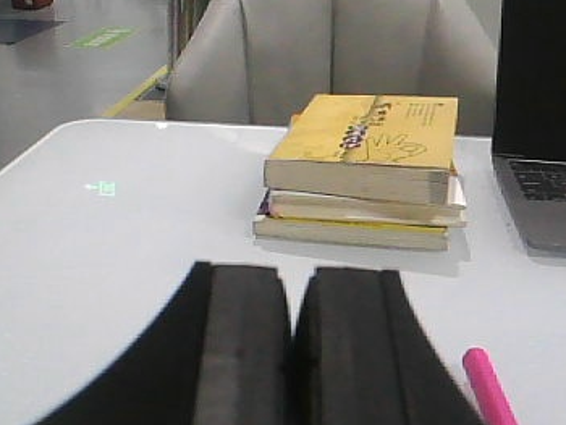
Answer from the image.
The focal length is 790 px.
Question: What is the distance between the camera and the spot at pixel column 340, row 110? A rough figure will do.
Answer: 75 cm

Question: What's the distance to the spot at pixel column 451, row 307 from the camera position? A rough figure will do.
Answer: 54 cm

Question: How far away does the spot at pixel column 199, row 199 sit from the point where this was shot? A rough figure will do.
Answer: 71 cm

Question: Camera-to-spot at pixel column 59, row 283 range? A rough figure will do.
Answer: 56 cm

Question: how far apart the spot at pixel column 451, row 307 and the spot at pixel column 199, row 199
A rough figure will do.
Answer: 26 cm

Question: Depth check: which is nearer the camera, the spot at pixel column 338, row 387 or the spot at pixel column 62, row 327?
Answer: The spot at pixel column 338, row 387

